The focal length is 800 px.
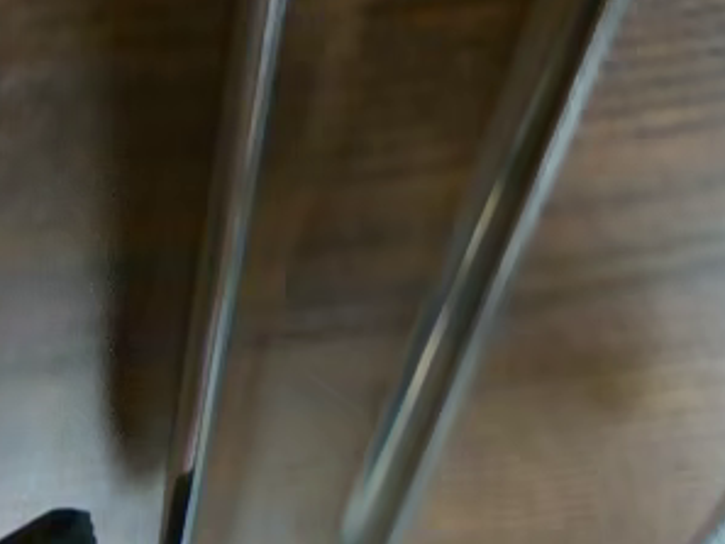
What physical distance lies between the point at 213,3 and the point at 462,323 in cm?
4.8

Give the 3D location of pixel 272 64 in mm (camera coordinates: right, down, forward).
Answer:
(-10, -23, 88)

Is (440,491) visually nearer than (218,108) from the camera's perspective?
No

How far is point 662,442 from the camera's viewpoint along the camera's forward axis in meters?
0.109

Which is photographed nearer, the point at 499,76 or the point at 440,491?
the point at 499,76

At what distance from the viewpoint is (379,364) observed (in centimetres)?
10.4

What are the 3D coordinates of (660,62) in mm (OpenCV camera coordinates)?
(34, -24, 88)

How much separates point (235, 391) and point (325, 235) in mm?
25

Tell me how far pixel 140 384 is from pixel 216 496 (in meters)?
0.020

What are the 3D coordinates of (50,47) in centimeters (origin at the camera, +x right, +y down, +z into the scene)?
(-3.3, -2.4, 8.8)

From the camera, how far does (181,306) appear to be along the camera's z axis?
0.329 ft

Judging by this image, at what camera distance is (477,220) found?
9.6cm

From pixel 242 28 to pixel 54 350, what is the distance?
1.85 inches

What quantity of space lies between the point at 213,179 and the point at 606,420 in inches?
2.41

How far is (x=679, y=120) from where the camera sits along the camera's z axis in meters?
0.090

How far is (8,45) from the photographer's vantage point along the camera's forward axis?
8.8 centimetres

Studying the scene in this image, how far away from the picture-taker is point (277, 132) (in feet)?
0.300

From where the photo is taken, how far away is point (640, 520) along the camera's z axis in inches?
4.51

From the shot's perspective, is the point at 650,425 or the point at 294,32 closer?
the point at 294,32

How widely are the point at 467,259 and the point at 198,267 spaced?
1.28 inches

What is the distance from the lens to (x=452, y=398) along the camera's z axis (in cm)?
10.6
